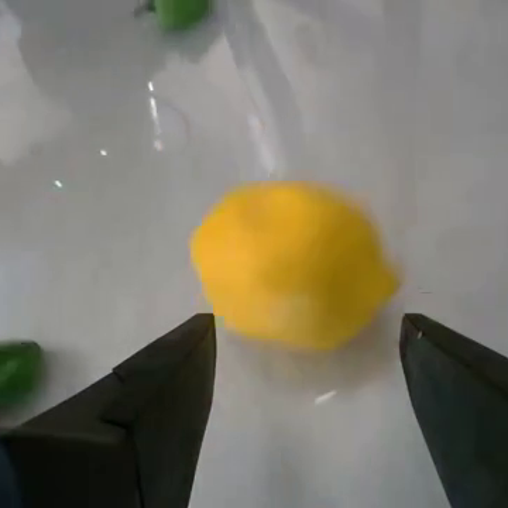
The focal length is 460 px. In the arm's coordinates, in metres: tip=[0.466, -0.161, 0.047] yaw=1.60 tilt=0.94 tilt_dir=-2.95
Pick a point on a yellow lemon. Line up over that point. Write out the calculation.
Yellow lemon: pixel (294, 264)
Where the gripper would land: (337, 398)
Offset right in the picture ~ -0.005 m
Offset up in the picture ~ 0.023 m
Picture right, in the arm's axes = (cos(yaw), sin(yaw)) = (cos(1.60), sin(1.60)) = (-0.029, 1.000)
Picture up, in the arm's axes = (-sin(yaw), cos(yaw)) = (-1.000, -0.029)
Move = offset right * picture right + offset up * picture up = -0.005 * (-0.029, 1.000) + 0.023 * (-1.000, -0.029) = (-0.023, -0.006) m
New position = tip + move = (0.466, -0.161) + (-0.023, -0.006) = (0.443, -0.167) m
Length of the move = sqrt((-0.023)**2 + (-0.006)**2) = 0.024 m
Lined up before the move (within 0.02 m)? 0.024 >= 0.02, so no
